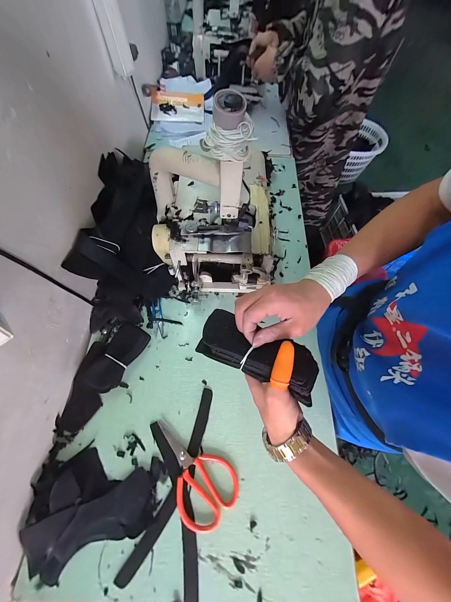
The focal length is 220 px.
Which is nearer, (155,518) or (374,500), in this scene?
(374,500)

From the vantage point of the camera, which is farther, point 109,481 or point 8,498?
point 109,481

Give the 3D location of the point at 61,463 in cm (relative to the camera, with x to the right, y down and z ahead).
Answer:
(-30.4, 30.0, 40.9)

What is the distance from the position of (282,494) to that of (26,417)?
45.3 centimetres

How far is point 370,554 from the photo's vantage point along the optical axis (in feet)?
0.715

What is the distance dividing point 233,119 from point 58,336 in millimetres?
470

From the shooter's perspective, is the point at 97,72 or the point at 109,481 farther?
the point at 97,72

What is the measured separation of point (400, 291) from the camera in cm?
28.4

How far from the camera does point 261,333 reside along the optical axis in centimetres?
28.2

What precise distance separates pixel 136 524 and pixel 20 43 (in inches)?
37.03

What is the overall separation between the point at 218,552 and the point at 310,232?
1.600 m

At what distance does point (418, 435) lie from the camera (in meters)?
0.189

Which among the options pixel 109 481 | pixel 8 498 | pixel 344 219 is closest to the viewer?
pixel 8 498

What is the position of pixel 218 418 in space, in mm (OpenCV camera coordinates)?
(-15, 238, 449)

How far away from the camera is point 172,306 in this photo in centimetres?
54.7

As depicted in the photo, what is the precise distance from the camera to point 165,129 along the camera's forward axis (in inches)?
30.71

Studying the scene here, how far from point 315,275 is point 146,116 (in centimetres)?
85.6

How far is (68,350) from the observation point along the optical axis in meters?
0.457

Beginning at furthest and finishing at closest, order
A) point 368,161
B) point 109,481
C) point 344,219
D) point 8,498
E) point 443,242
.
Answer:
point 368,161, point 344,219, point 109,481, point 8,498, point 443,242

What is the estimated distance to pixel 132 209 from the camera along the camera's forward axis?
1.676ft

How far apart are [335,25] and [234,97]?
19.76 inches

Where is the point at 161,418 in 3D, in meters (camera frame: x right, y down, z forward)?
(-0.129, 0.237, 0.447)

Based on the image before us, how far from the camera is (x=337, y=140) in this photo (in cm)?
78.5
